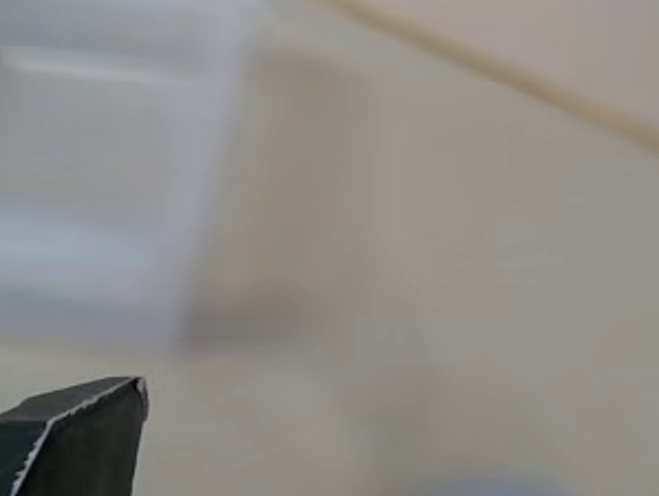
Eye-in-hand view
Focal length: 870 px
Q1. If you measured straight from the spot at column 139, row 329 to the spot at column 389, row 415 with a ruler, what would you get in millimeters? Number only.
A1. 62

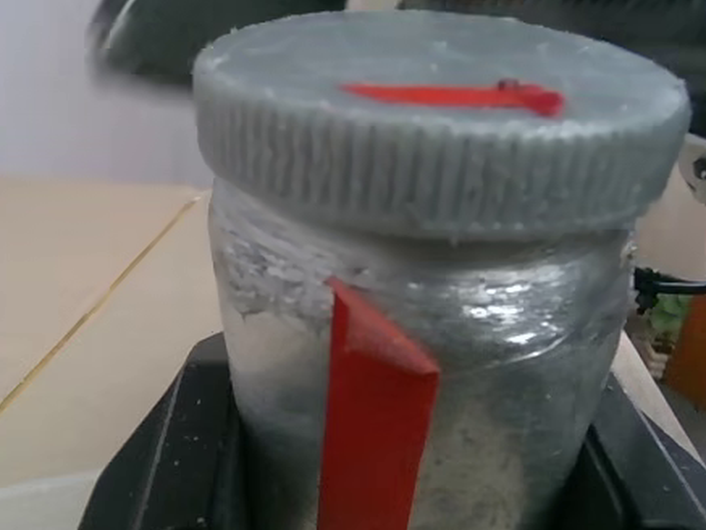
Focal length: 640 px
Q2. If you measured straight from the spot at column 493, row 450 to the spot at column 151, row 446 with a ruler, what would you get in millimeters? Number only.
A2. 35

